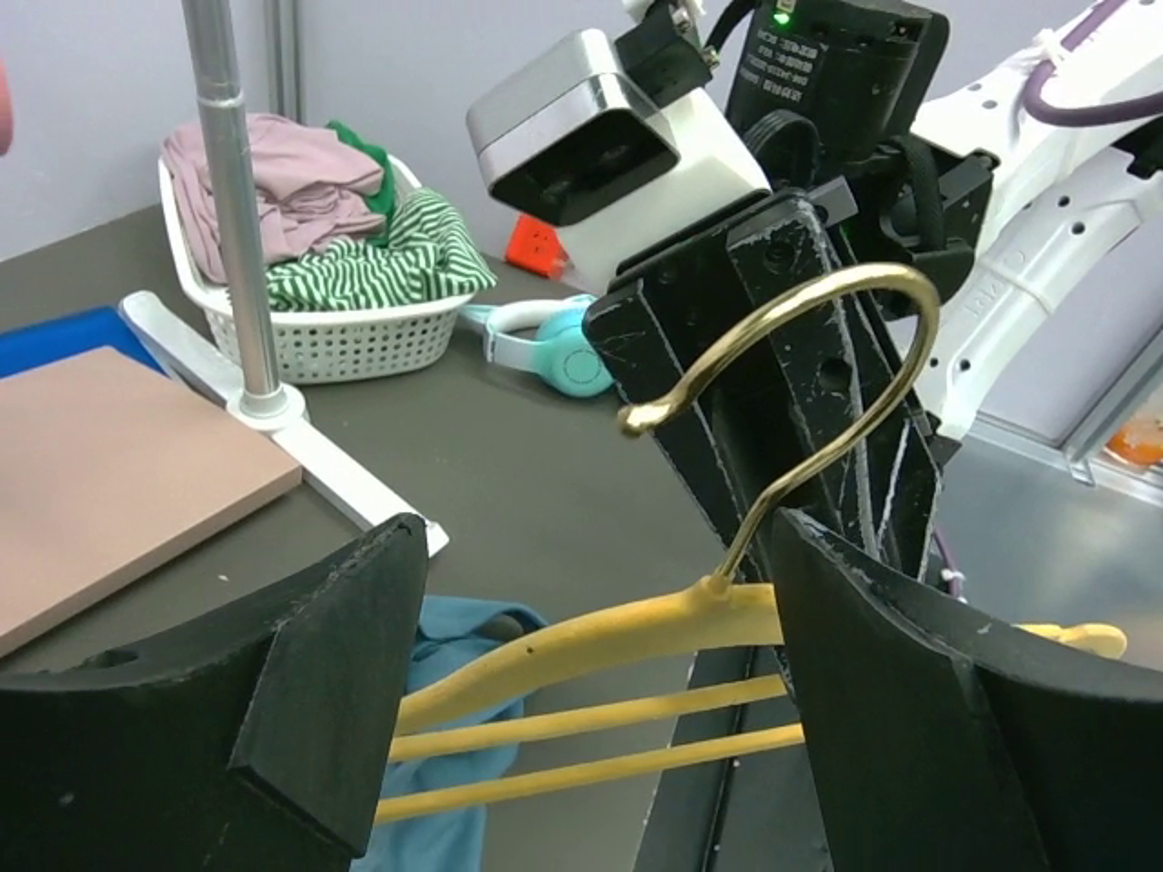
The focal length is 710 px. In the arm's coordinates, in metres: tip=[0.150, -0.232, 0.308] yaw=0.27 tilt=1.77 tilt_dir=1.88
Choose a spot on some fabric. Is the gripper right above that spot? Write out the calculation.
Fabric: at (458, 631)
Where the gripper would land: below the image
Error right in the image: about -0.037 m
Error up in the image: about 0.147 m
Image right, in the arm's axes = (cos(yaw), sin(yaw)) = (cos(0.27), sin(0.27)) = (0.964, 0.267)
Image up, in the arm's axes = (-sin(yaw), cos(yaw)) = (-0.267, 0.964)
Move = error right * image right + error up * image up = -0.037 * (0.964, 0.267) + 0.147 * (-0.267, 0.964) = (-0.075, 0.132) m
New position = tip + move = (0.150, -0.232) + (-0.075, 0.132) = (0.075, -0.100) m
Length of the move = sqrt((-0.075)^2 + 0.132^2) = 0.152 m
Lined up (within 0.02 m)? 0.152 >= 0.02, so no
